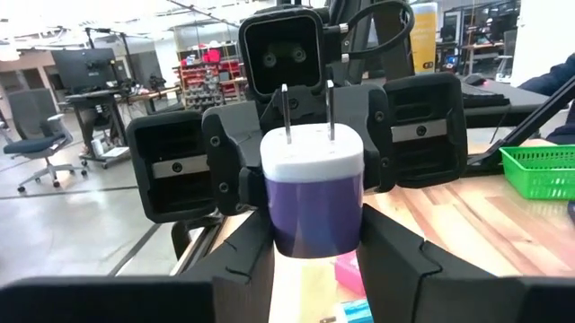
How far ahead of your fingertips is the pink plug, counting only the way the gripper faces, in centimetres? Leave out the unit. 16.8
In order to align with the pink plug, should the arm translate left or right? right
